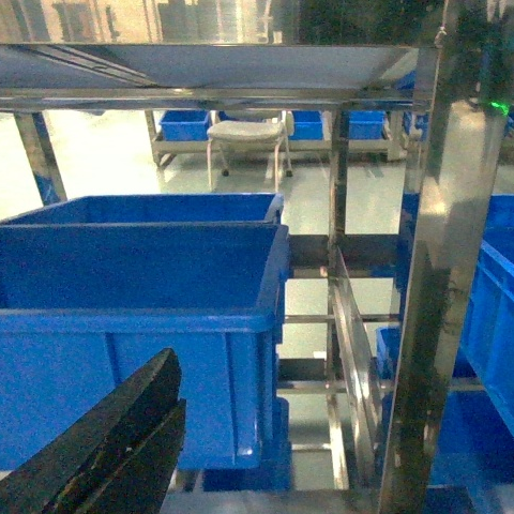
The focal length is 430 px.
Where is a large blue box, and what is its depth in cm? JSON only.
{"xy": [225, 206], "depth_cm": 100.5}
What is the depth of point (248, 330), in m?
0.348
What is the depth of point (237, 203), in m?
1.004
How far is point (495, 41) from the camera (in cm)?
18.2
